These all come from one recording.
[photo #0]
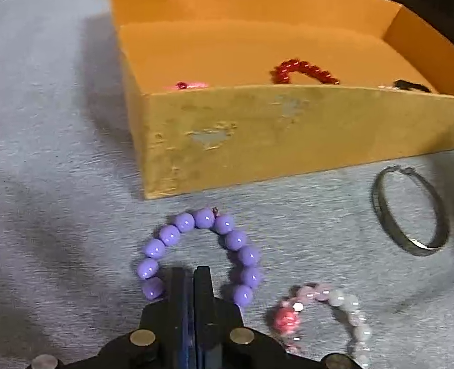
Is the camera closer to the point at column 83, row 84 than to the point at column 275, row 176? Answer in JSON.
{"answer": false}

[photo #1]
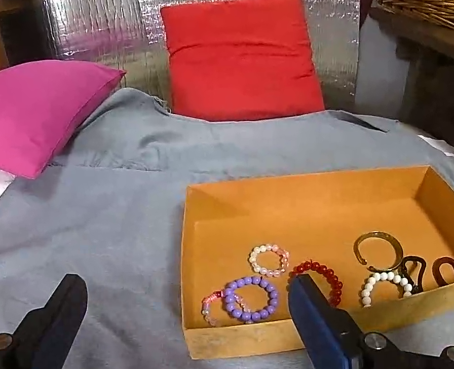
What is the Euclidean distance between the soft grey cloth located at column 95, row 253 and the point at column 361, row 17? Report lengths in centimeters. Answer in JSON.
{"answer_cm": 98.6}

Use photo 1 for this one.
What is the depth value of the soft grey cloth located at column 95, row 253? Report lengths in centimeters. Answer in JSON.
{"answer_cm": 37.7}

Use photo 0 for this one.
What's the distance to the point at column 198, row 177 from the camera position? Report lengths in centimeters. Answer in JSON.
{"answer_cm": 14.3}

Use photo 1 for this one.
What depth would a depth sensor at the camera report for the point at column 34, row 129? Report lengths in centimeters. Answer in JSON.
{"answer_cm": 41.0}

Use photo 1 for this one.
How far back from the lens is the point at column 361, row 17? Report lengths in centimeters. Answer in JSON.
{"answer_cm": 82.9}

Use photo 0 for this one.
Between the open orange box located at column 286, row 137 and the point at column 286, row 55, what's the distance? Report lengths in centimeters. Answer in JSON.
{"answer_cm": 15.2}

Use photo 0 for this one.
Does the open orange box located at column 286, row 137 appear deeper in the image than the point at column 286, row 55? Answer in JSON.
{"answer": false}

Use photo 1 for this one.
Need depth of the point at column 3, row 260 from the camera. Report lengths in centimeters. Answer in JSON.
{"answer_cm": 36.1}

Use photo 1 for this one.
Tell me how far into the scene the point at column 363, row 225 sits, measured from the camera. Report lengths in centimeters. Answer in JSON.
{"answer_cm": 39.4}

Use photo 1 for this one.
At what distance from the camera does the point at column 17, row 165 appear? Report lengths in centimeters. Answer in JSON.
{"answer_cm": 38.0}

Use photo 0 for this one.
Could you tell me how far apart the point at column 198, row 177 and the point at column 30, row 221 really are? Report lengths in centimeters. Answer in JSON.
{"answer_cm": 8.7}

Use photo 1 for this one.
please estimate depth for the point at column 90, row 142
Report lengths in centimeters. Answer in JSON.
{"answer_cm": 54.1}

